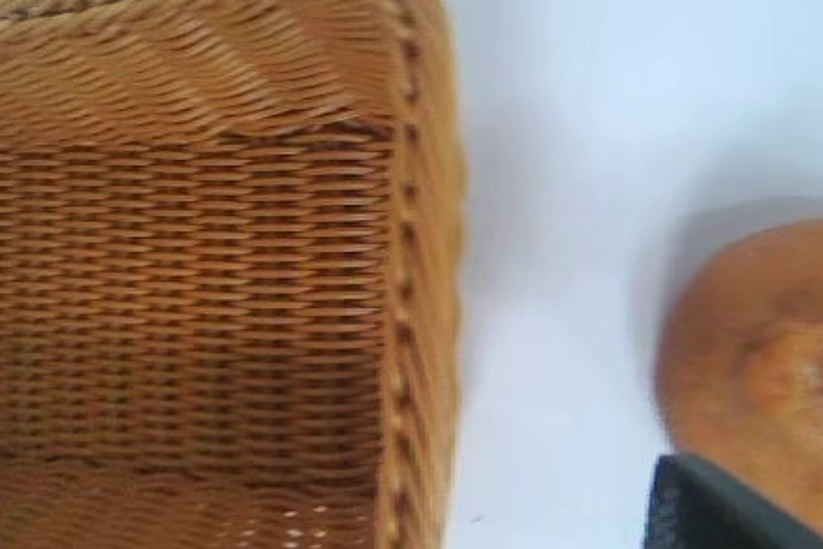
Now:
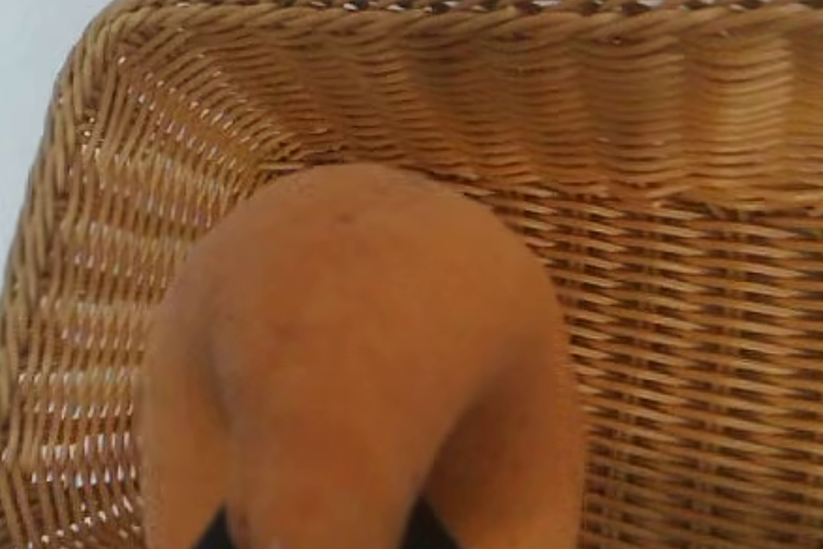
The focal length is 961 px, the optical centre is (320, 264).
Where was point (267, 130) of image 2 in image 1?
out of view
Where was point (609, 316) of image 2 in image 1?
[195, 240]
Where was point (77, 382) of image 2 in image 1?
out of view
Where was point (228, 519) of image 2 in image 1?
on the gripper
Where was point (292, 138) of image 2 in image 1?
out of view
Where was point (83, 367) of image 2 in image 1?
out of view
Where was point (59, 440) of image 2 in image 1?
out of view
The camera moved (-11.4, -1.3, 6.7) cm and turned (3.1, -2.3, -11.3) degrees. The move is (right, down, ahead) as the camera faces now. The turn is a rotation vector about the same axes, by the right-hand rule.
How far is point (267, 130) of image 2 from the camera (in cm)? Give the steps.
In image 1: out of view, so can't triangulate
Depth by eye ≈ 32.9 cm
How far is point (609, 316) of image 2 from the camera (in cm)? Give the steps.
In image 1: (195, 240)
Lens distortion: small
Without the rotation = (195, 240) rotated by (-3.1, 2.3, 11.3) degrees = (236, 272)
Parallax in x = 236 - 609 = -373 px
Pixels from centre = 236 - 320 = -84 px
Depth = (focal length × move right - pixels from centre × move ahead) / parallax = (961 × (-11.4) - (-84) × 6.7) / (-373) = (-10955.4 - (-562.8)) / (-373) = -10392.6 / (-373) = 27.9 cm
